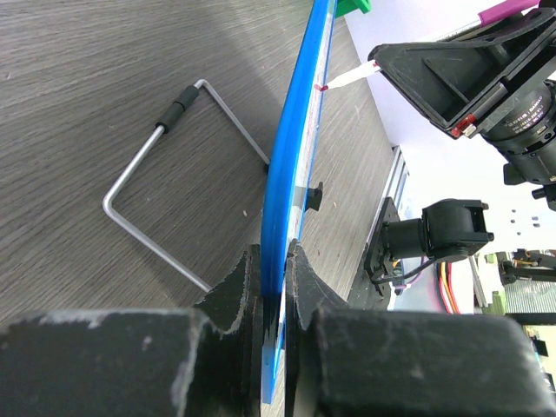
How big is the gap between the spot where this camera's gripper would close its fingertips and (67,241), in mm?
110

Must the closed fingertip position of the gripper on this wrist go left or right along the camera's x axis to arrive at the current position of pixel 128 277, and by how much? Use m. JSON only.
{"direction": "left", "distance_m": 0.085}

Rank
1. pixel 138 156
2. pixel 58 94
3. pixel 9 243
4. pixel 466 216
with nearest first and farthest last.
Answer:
pixel 9 243 < pixel 58 94 < pixel 138 156 < pixel 466 216

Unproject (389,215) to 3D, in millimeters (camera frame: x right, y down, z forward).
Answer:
(195, 10, 600)

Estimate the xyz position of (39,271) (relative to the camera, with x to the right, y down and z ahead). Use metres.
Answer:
(-0.116, 0.030, 0.164)

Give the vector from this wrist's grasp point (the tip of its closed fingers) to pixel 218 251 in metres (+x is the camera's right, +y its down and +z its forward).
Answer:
(-0.043, 0.013, 0.114)

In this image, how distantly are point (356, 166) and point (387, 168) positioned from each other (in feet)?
0.55

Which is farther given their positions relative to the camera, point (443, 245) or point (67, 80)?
point (443, 245)

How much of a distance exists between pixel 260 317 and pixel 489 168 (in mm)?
809

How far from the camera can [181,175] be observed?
0.25 m

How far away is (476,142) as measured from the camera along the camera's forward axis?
0.71 m

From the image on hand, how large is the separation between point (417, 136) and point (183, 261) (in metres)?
0.66

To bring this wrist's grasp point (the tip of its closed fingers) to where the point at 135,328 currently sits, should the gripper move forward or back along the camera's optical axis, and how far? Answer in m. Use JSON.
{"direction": "back", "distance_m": 0.116}

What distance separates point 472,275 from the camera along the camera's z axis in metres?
1.18

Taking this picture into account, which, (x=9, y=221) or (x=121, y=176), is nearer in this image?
(x=9, y=221)

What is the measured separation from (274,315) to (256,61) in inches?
12.46

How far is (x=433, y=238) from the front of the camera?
49.4cm

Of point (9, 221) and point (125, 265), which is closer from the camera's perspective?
point (9, 221)

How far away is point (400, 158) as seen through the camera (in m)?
0.77

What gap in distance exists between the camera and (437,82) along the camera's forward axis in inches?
10.41

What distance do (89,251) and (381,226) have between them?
462mm

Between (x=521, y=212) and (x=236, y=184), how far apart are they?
75.1cm

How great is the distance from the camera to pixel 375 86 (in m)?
0.70

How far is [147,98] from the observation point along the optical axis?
9.26 inches

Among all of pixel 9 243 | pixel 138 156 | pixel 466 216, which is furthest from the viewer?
pixel 466 216

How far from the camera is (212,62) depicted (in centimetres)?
30.1

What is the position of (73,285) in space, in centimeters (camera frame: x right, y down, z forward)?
(-10.6, 3.9, 17.5)
